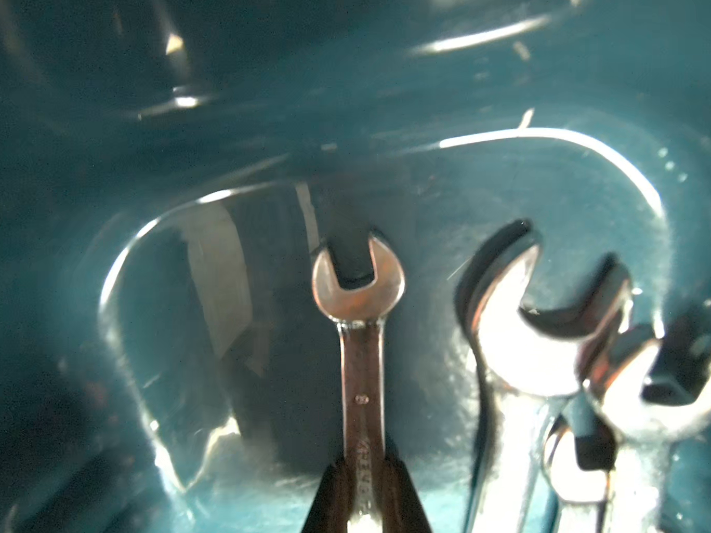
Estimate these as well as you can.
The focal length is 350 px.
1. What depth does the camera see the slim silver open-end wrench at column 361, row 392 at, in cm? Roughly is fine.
Around 8 centimetres.
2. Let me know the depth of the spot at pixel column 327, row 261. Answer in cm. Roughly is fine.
Around 8 centimetres.
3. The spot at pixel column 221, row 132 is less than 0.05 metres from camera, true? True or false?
False.
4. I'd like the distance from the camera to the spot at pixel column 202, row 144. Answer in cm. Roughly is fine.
Around 7 centimetres.
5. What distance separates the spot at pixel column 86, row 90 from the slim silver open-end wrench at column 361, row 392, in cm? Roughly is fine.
Around 8 centimetres.
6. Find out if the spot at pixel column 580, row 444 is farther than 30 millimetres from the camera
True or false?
True.
